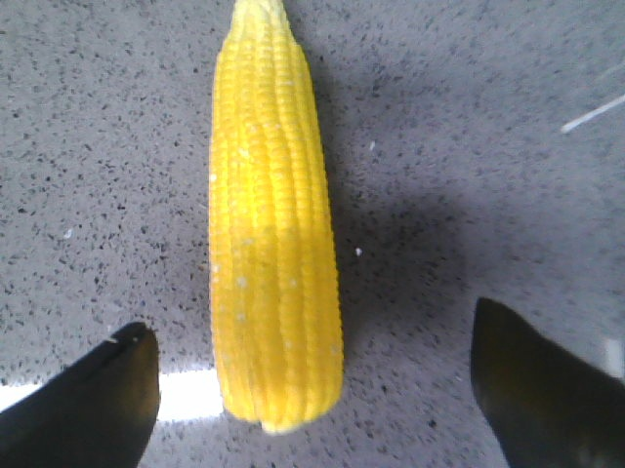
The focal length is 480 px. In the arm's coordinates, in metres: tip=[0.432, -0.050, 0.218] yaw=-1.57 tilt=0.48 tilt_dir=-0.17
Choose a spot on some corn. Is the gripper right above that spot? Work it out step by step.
Corn: at (274, 290)
Spot straight below the gripper: (305, 327)
Offset right in the picture ≈ -0.011 m
Offset up in the picture ≈ 0.015 m
Picture right, in the arm's axes = (cos(yaw), sin(yaw)) = (cos(-1.57), sin(-1.57)) = (0.001, -1.000)
Picture up, in the arm's axes = (-sin(yaw), cos(yaw)) = (1.000, 0.001)
Move = offset right × picture right + offset up × picture up = -0.011 × (0.001, -1.000) + 0.015 × (1.000, 0.001) = (0.015, 0.011) m
Target = tip + move = (0.432, -0.050) + (0.015, 0.011) = (0.447, -0.039) m
Length of the move = √(0.015² + 0.011²) = 0.019 m
Lined up (within 0.02 m)? 0.019 < 0.02, so yes
